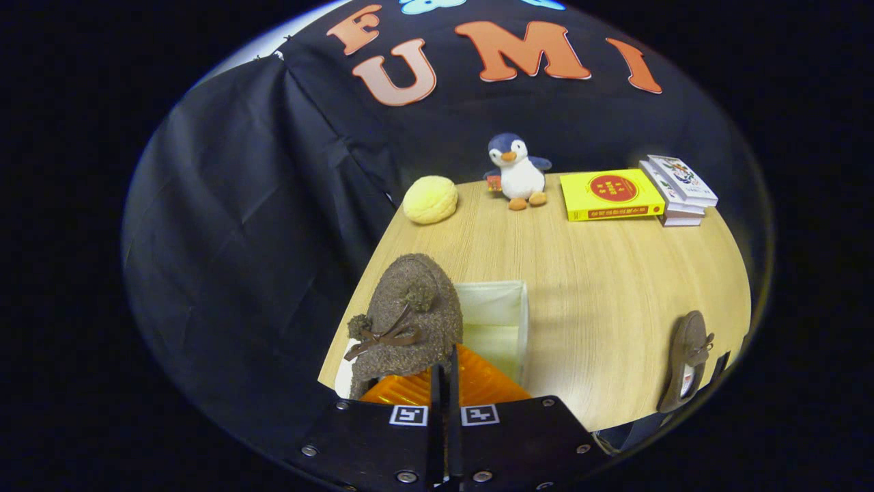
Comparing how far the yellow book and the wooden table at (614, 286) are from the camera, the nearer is the wooden table.
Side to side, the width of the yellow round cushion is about fifteen centimetres.
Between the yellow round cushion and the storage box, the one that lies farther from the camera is the yellow round cushion.
